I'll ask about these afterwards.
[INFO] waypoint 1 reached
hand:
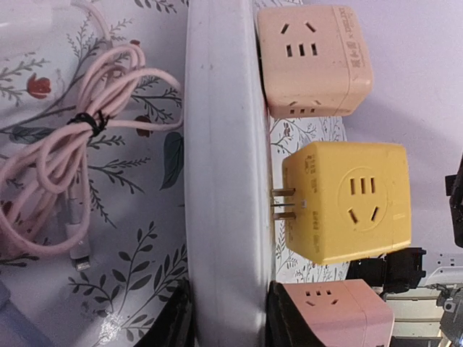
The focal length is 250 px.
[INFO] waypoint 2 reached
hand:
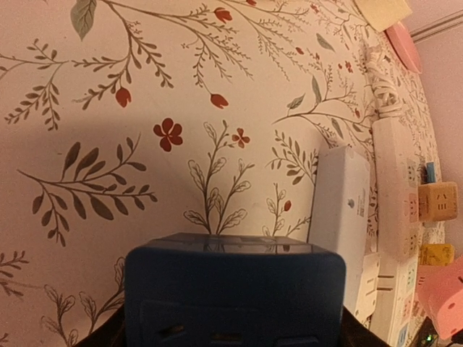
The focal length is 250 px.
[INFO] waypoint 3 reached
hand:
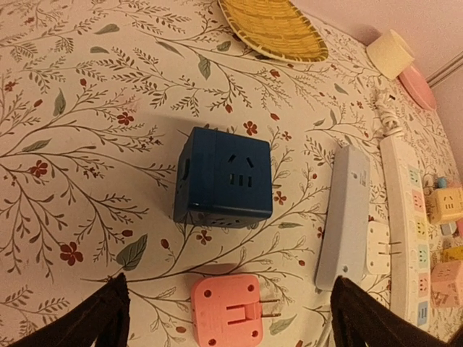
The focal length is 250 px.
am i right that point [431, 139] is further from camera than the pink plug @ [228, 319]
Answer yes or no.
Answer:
yes
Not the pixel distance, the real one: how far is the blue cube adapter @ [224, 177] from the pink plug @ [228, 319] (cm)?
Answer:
11.0
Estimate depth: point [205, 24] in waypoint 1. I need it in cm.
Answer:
9.4
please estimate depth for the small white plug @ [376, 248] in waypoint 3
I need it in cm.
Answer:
24.8
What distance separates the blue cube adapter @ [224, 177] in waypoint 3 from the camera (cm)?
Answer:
16.0
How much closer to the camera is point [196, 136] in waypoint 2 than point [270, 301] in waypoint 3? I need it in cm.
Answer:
6.4
